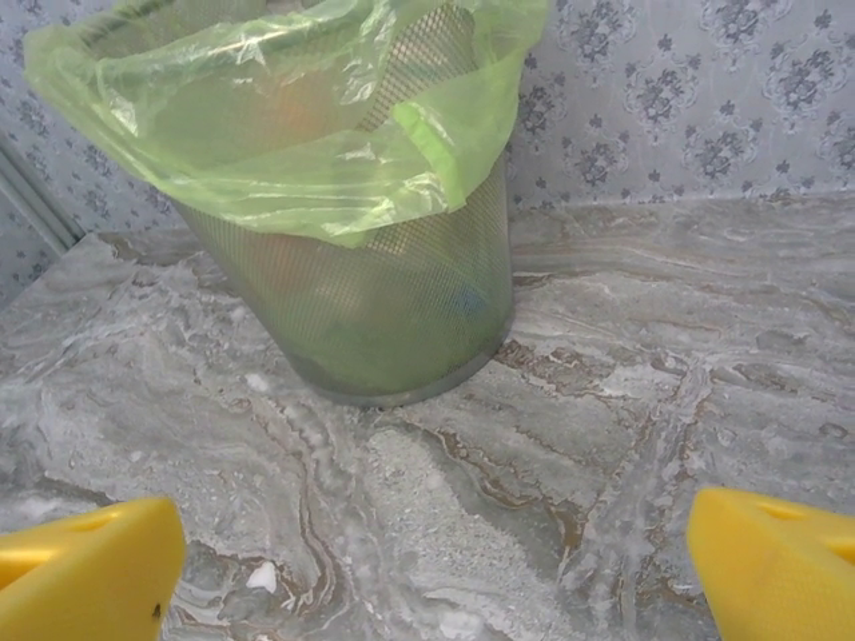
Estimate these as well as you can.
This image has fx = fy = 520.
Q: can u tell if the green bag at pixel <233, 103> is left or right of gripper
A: Left, I think.
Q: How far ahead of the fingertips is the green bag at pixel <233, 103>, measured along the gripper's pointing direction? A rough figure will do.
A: Approximately 17 centimetres.
